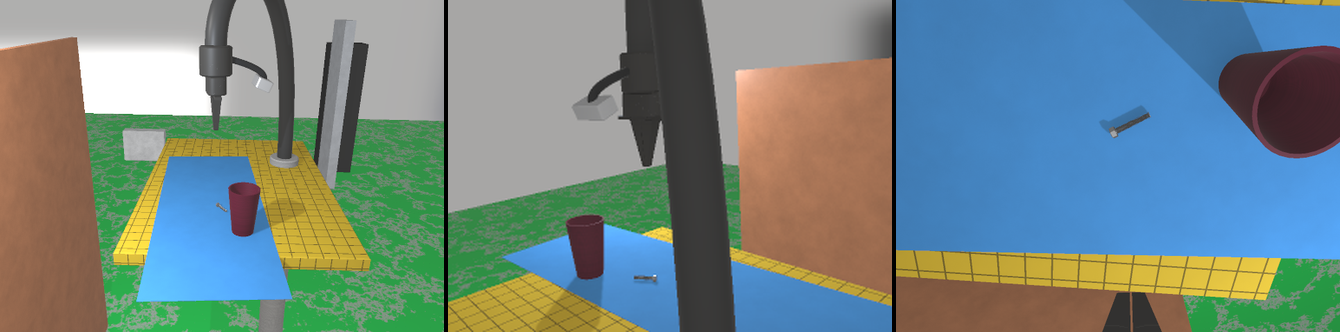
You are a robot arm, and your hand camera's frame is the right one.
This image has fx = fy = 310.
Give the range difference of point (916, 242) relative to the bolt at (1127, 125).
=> 58 mm.
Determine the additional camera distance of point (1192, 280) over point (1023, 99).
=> 86 mm.
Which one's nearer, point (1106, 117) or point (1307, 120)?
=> Point (1307, 120).
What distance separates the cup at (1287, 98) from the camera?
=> 250 mm.
